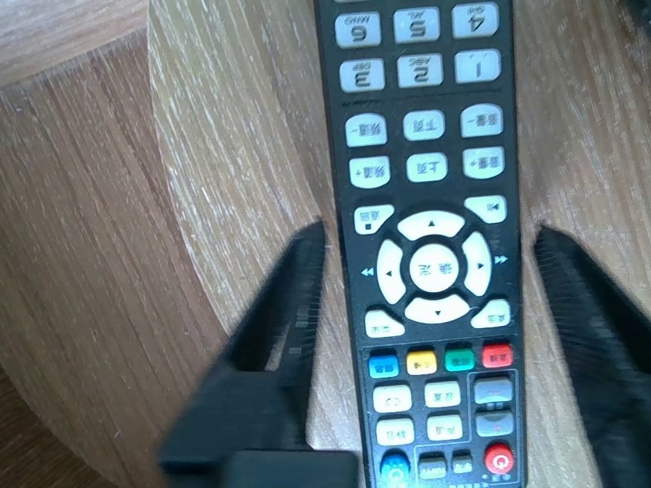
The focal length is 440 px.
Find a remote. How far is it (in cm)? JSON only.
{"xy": [428, 135], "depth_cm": 10.4}
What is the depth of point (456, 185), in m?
0.105
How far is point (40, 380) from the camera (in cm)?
24.9
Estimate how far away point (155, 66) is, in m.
0.135
